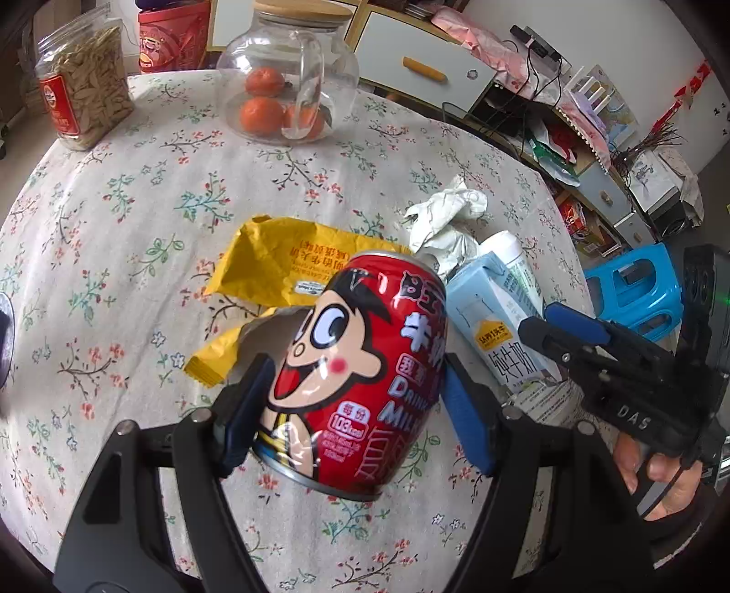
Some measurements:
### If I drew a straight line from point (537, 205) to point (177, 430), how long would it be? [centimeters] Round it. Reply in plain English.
Straight-line distance, point (537, 205) to point (177, 430): 47 centimeters.

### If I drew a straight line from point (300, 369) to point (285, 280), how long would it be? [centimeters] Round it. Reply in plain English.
Straight-line distance, point (300, 369) to point (285, 280): 9 centimeters.

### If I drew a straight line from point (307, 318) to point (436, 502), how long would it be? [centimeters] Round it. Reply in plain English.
Straight-line distance, point (307, 318) to point (436, 502): 16 centimeters.

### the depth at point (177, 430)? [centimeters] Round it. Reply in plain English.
Seen from the camera, point (177, 430) lies at a depth of 6 centimeters.

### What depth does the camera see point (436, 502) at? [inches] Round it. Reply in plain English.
In this image, the depth of point (436, 502) is roughly 6 inches.

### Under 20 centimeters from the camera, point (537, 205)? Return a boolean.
false

